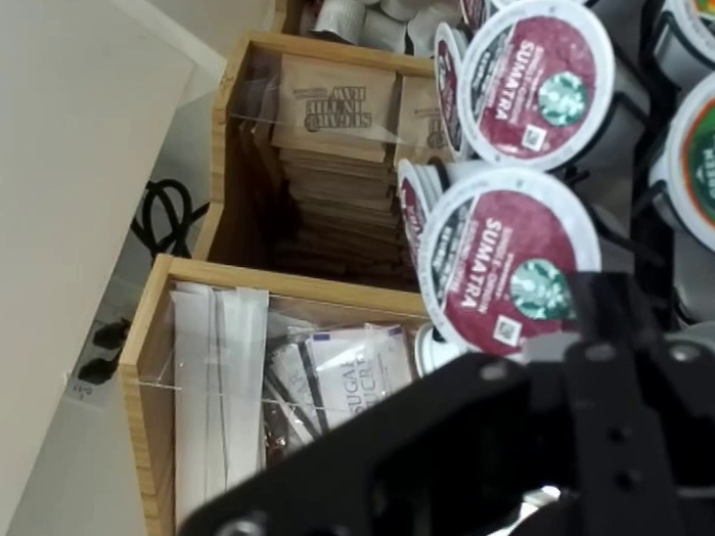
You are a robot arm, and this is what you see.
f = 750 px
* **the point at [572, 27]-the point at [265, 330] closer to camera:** the point at [572, 27]
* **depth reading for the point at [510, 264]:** 17.7 centimeters
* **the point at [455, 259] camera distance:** 18.6 centimeters
